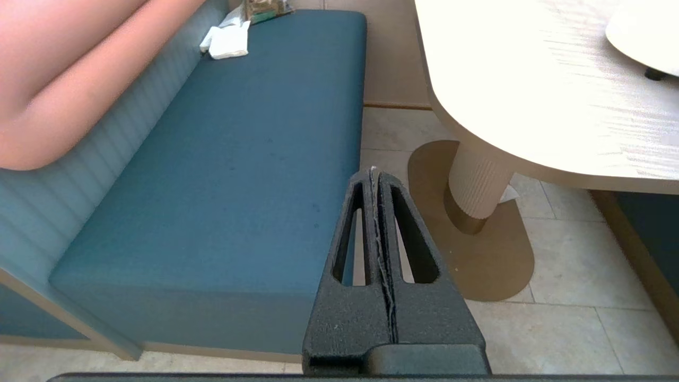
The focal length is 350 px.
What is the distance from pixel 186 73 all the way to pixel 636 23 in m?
0.995

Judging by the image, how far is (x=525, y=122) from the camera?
1.259 feet

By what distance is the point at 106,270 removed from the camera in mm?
556

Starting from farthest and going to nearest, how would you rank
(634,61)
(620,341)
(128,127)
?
(620,341), (128,127), (634,61)

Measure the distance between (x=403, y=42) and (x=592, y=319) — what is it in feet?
4.049

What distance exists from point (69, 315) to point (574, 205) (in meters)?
1.592

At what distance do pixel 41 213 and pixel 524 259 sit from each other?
1.252 meters

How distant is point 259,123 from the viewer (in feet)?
2.717

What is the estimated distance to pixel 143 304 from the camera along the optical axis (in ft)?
1.989

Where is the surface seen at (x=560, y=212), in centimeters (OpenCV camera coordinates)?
(83.7, 5.6, 133.2)

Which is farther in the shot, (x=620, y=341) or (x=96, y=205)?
(x=620, y=341)

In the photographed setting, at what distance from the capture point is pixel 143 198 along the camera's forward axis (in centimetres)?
66.4

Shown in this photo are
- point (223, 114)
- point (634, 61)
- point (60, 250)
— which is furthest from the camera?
point (223, 114)

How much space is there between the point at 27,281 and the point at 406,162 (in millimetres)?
1242

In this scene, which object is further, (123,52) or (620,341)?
(620,341)

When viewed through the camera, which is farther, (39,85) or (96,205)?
(96,205)

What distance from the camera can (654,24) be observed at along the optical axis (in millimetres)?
443

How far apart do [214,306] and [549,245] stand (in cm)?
114.8

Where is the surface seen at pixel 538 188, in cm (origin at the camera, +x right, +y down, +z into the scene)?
(79.4, -3.8, 140.7)

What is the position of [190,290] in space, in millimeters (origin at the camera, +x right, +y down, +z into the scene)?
(-241, 147, 546)

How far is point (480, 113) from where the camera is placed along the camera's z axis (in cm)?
39.0

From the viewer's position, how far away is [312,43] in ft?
3.674

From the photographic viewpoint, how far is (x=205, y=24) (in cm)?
110.4
